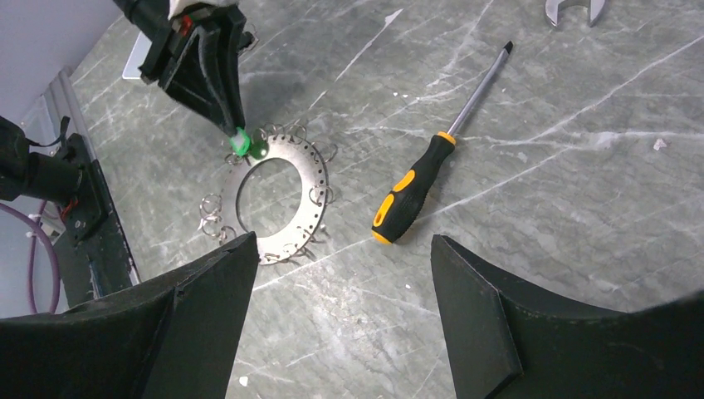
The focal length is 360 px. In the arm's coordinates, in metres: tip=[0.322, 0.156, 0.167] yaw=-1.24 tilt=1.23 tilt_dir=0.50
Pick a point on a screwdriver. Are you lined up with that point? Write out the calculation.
Screwdriver: at (402, 205)
Going straight down, the gripper lands at: (436, 279)
Offset right in the picture ≈ -0.016 m
Offset up in the picture ≈ 0.055 m
Picture right, in the arm's axes = (cos(yaw), sin(yaw)) = (cos(-1.24), sin(-1.24)) = (0.325, -0.946)
Picture up, in the arm's axes = (-sin(yaw), cos(yaw)) = (0.946, 0.325)
Move = offset right · picture right + offset up · picture up = -0.016 · (0.325, -0.946) + 0.055 · (0.946, 0.325) = (0.047, 0.033) m
New position = tip + move = (0.322, 0.156) + (0.047, 0.033) = (0.369, 0.189) m
Length of the move = √(0.047² + 0.033²) = 0.057 m
Lined up (within 0.02 m)? 0.057 ≥ 0.02, so no
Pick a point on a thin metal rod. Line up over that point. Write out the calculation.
Thin metal rod: at (461, 120)
Going straight down, the gripper lands at: (436, 279)
Offset right in the picture ≈ 0.033 m
Offset up in the picture ≈ 0.130 m
Picture right, in the arm's axes = (cos(yaw), sin(yaw)) = (cos(-1.24), sin(-1.24)) = (0.325, -0.946)
Picture up, in the arm's axes = (-sin(yaw), cos(yaw)) = (0.946, 0.325)
Move = offset right · picture right + offset up · picture up = 0.033 · (0.325, -0.946) + 0.130 · (0.946, 0.325) = (0.134, 0.011) m
New position = tip + move = (0.322, 0.156) + (0.134, 0.011) = (0.456, 0.167) m
Length of the move = √(0.134² + 0.011²) = 0.134 m
Lined up already (within 0.02 m)? 0.134 ≥ 0.02, so no
